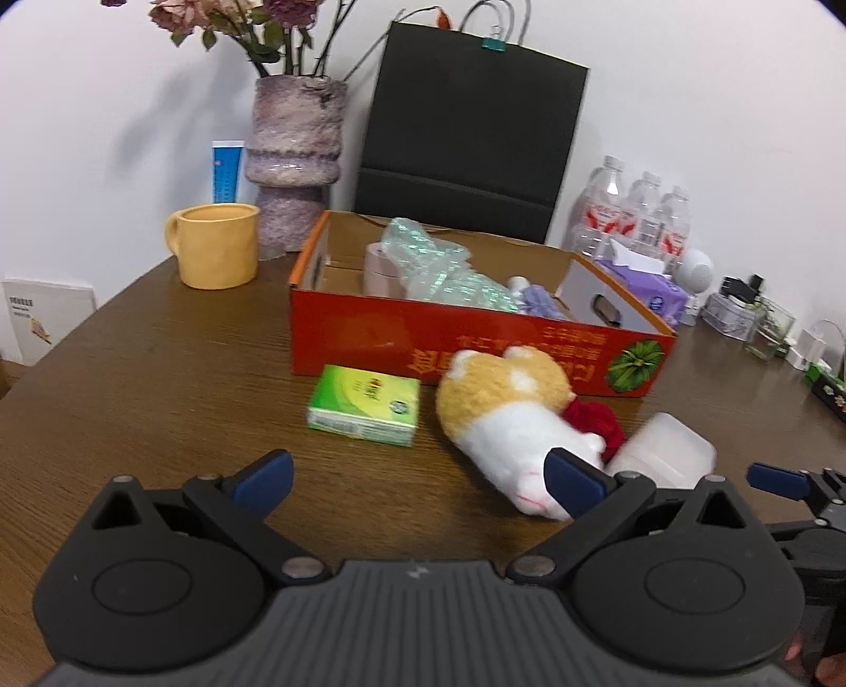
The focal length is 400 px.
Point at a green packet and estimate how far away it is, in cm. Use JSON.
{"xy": [359, 404], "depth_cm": 24.2}
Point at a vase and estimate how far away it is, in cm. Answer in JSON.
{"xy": [297, 113], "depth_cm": 40.0}
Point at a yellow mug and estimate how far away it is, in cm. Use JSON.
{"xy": [212, 242], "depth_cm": 35.3}
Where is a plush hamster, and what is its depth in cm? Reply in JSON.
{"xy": [497, 406], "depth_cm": 21.6}
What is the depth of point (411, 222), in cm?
36.8
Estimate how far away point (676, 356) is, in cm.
45.7
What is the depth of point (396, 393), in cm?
25.6
